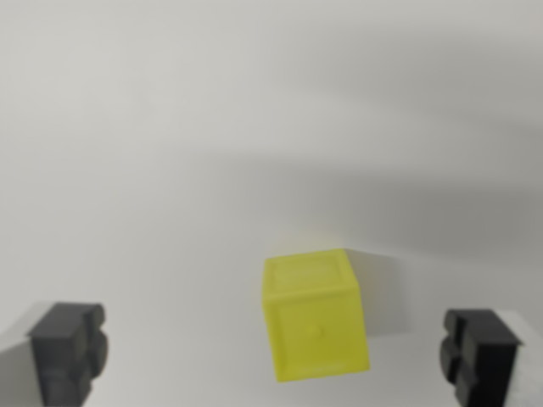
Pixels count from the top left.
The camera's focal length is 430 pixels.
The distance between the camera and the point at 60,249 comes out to 28cm.
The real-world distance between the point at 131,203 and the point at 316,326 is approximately 14cm.
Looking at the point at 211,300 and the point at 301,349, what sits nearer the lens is the point at 301,349.
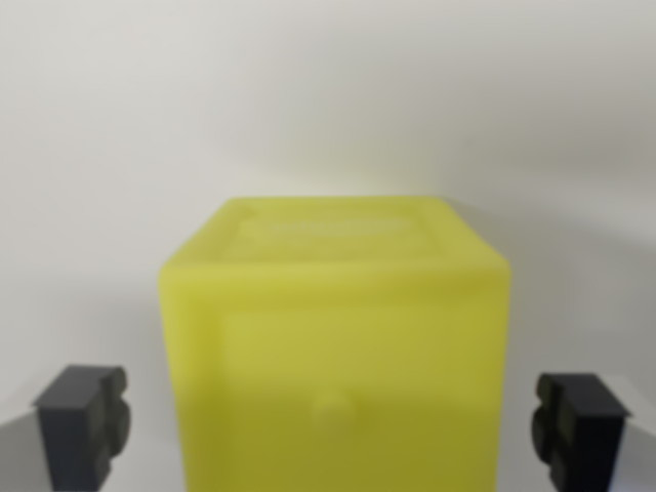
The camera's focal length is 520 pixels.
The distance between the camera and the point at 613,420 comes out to 9cm.
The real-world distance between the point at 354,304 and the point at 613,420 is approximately 5cm.
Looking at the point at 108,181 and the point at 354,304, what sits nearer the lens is the point at 354,304.
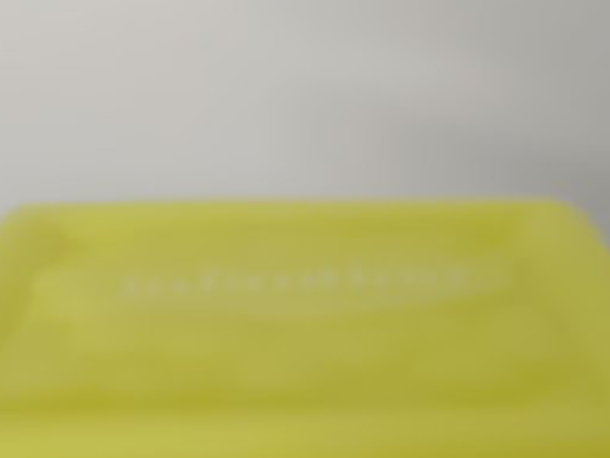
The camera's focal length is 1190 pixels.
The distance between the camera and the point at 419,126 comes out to 26cm.
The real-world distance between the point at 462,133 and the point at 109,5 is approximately 8cm.
